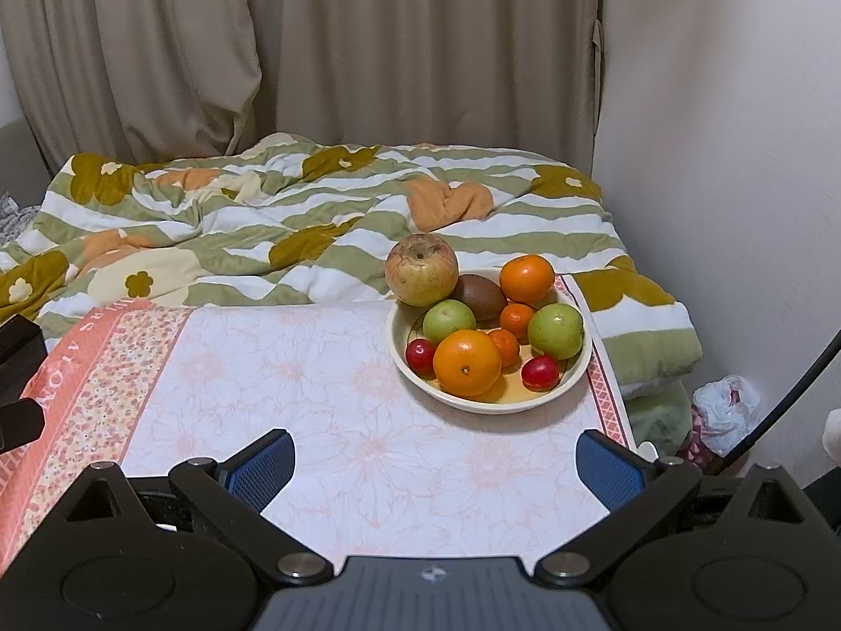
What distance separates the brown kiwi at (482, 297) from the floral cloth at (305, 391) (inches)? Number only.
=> 7.8
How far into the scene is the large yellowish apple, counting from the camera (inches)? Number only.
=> 16.6
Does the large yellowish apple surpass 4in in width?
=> no
